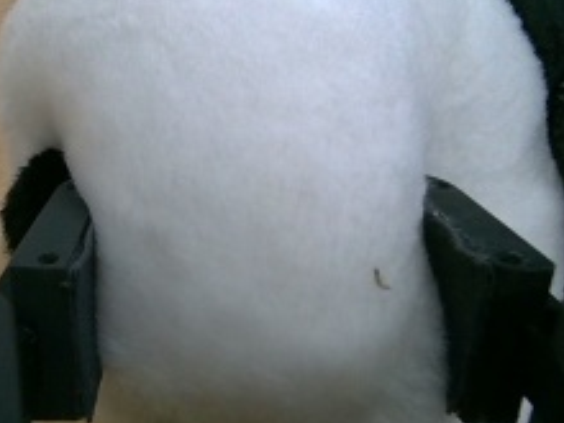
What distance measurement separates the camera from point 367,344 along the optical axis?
0.263ft

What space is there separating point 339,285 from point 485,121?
0.047m

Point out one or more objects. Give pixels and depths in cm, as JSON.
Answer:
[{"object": "plush", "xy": [255, 155], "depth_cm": 7.5}]

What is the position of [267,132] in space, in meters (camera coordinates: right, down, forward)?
(-0.002, -0.011, 0.075)

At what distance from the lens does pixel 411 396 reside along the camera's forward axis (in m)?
0.086

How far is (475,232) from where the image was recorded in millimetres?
84

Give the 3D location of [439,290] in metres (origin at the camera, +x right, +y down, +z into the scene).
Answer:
(0.023, 0.012, 0.088)

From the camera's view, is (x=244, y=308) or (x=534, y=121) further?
(x=534, y=121)

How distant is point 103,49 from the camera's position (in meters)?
0.081

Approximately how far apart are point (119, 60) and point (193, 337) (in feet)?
0.137

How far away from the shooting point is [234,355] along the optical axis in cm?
7.8

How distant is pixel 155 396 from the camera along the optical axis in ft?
0.273

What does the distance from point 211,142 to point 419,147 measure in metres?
0.032

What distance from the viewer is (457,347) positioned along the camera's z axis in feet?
0.275

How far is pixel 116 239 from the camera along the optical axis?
0.260 feet

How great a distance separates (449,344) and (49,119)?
0.237ft

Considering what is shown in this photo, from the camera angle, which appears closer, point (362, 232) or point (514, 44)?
point (362, 232)
